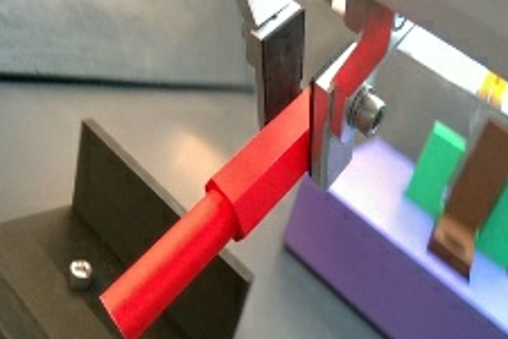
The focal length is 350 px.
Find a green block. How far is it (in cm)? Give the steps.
Position in the image: (443, 148)
Endpoints: (419, 163), (450, 175)
Size in pixels = √((450 - 419)² + (175 - 163)²) = 33 px
Real size ≈ 2.8 cm
Distance = focal length × real size / size in pixels = 350 × 2.8 / 33 = 29.7 cm
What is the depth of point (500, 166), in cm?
28.0
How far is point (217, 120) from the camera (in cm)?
43.2
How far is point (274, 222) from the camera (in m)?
0.315
